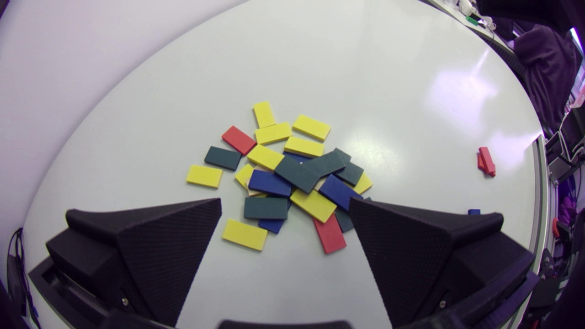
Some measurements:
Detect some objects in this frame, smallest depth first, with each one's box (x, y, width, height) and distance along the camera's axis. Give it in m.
1. red rectangular block: [313, 214, 33, 40], 0.181 m
2. yellow rectangular block: [222, 219, 45, 32], 0.186 m
3. yellow rectangular block: [290, 189, 46, 34], 0.193 m
4. dark green rectangular block: [244, 197, 44, 23], 0.194 m
5. blue rectangular block: [319, 175, 44, 36], 0.195 m
6. dark green rectangular block: [274, 156, 46, 37], 0.199 m
7. blue rectangular block: [248, 170, 43, 27], 0.202 m
8. yellow rectangular block: [344, 172, 29, 22], 0.204 m
9. yellow rectangular block: [234, 164, 20, 26], 0.219 m
10. yellow rectangular block: [186, 165, 37, 23], 0.221 m
11. yellow rectangular block: [247, 144, 37, 26], 0.225 m
12. yellow rectangular block: [284, 136, 40, 22], 0.226 m
13. dark green rectangular block: [204, 146, 37, 24], 0.231 m
14. red rectangular block: [222, 126, 34, 29], 0.240 m
15. yellow rectangular block: [292, 115, 39, 27], 0.241 m
16. yellow rectangular block: [255, 122, 37, 23], 0.244 m
17. yellow rectangular block: [254, 101, 22, 27], 0.261 m

